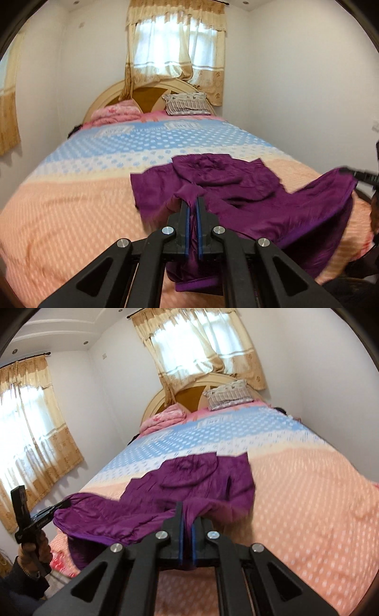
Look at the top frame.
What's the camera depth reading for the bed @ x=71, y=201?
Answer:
Looks like 0.33 m.
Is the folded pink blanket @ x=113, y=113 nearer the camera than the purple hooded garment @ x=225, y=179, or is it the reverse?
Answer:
The purple hooded garment is closest.
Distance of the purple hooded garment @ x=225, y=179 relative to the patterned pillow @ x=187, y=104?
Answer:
roughly 1.50 m
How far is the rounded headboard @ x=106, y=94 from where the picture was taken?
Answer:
1.55 m from the camera.
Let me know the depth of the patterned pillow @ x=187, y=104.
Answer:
Close to 1.70 m.
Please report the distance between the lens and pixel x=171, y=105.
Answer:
It's roughly 1.67 m from the lens.
